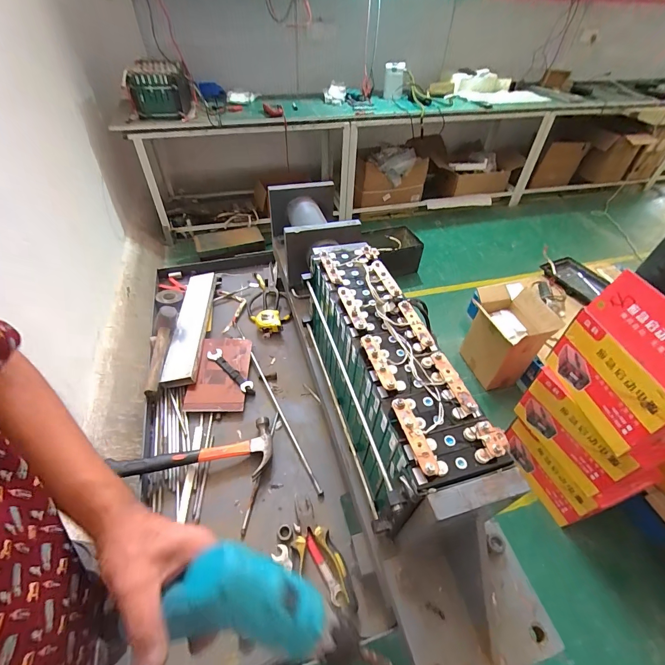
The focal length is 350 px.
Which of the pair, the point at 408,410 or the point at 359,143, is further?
the point at 359,143

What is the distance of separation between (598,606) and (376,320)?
1.32 metres

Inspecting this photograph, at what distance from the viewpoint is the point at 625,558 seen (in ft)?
4.17

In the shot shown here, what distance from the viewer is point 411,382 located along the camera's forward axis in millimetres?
521

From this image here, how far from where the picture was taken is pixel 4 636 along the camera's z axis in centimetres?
21.7

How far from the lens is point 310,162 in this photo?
2438mm

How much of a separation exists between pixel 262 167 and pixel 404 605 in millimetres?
2613

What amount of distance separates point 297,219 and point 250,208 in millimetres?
1642

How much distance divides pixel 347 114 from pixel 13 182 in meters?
1.75

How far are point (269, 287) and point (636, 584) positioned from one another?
165.6 cm

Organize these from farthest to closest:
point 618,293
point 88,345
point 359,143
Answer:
point 359,143, point 88,345, point 618,293

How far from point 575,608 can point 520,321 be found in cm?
106.6

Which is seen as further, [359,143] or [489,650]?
[359,143]

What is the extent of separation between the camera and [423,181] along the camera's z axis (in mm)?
2650

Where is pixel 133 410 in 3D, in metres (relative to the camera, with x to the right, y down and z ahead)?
(-0.815, 0.320, 1.420)

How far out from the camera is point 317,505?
0.67 meters

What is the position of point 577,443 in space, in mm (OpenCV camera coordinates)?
(779, 353, 1103)

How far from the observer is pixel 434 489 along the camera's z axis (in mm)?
414

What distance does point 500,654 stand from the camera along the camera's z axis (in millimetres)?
451

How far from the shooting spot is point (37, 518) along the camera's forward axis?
0.28 meters

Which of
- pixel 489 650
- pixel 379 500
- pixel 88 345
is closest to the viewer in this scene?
pixel 489 650

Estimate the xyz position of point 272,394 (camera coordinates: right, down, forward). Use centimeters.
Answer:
(-14.5, 15.0, 83.7)
